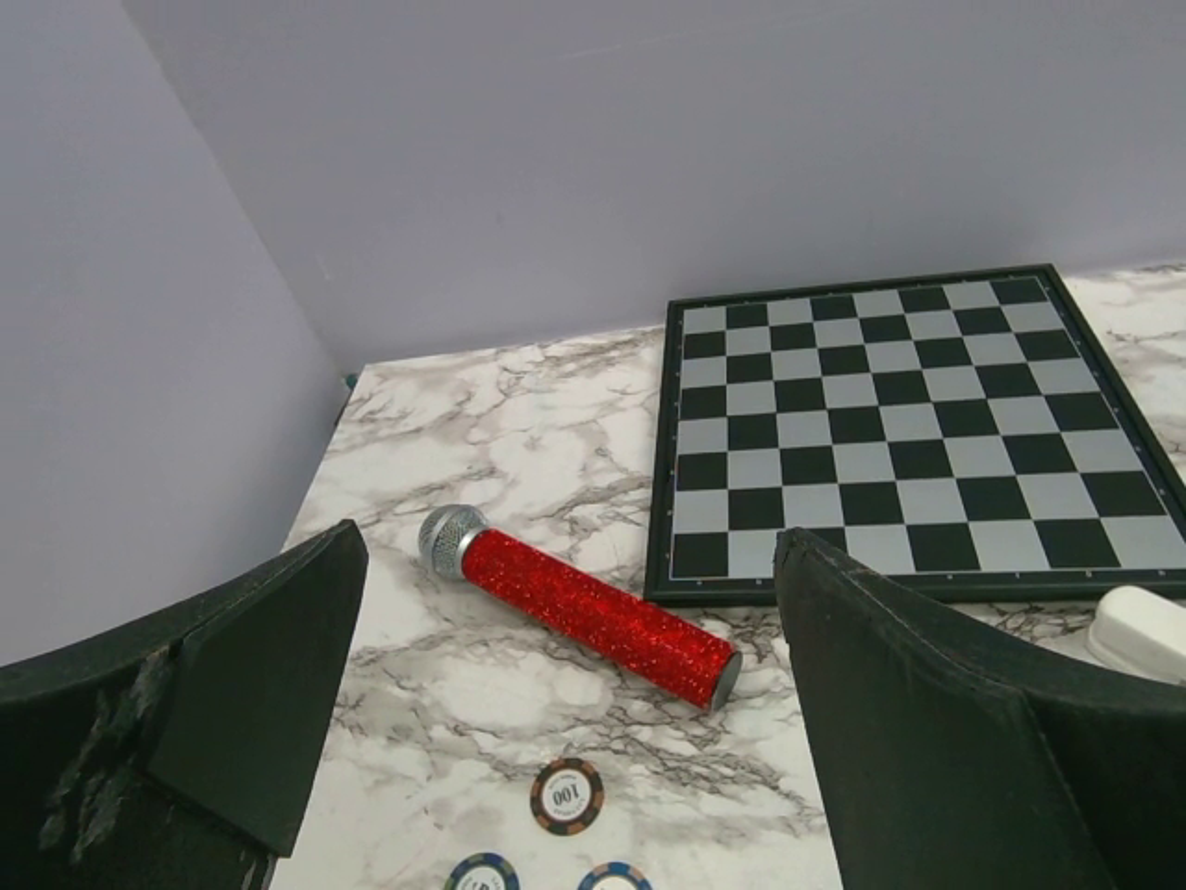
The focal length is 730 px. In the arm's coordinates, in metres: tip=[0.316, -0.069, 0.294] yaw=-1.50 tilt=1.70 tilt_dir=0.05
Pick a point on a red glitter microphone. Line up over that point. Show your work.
Red glitter microphone: pixel (584, 609)
Where the gripper would land: below the picture
Offset right in the picture ≈ -0.046 m
Offset up in the picture ≈ 0.157 m
Picture right, in the arm's axes = (cos(yaw), sin(yaw)) = (cos(-1.50), sin(-1.50)) = (0.071, -0.997)
Picture up, in the arm's axes = (-sin(yaw), cos(yaw)) = (0.997, 0.071)
Move = offset right × picture right + offset up × picture up = -0.046 × (0.071, -0.997) + 0.157 × (0.997, 0.071) = (0.153, 0.057) m
Goal = tip + move = (0.316, -0.069) + (0.153, 0.057) = (0.469, -0.012) m
Distance to move = √(0.153² + 0.057²) = 0.163 m
Already lined up (within 0.02 m)? 0.163 ≥ 0.02, so no
